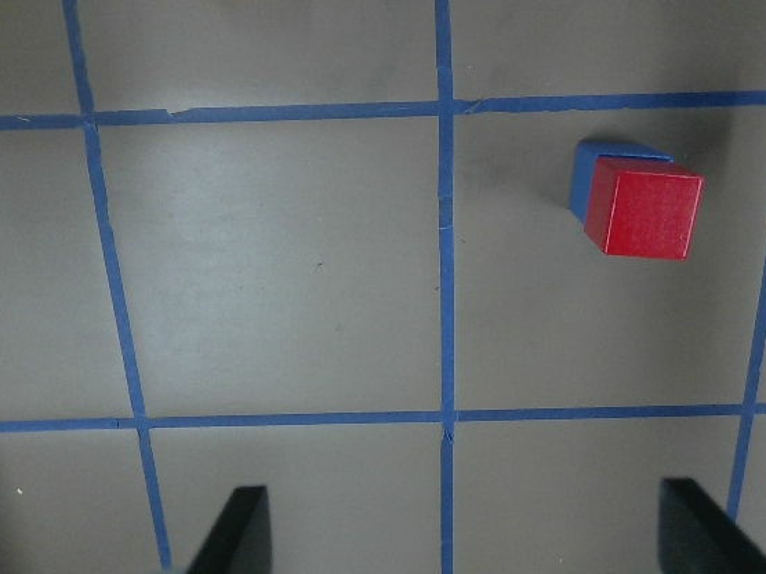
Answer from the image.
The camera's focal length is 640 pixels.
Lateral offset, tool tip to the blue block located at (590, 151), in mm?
Right: 101mm.
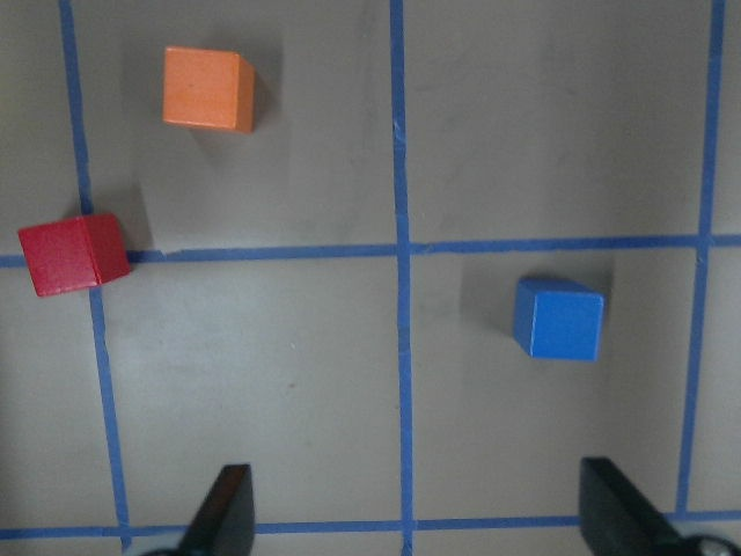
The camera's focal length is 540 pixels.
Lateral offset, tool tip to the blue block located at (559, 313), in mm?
Right: 121mm.
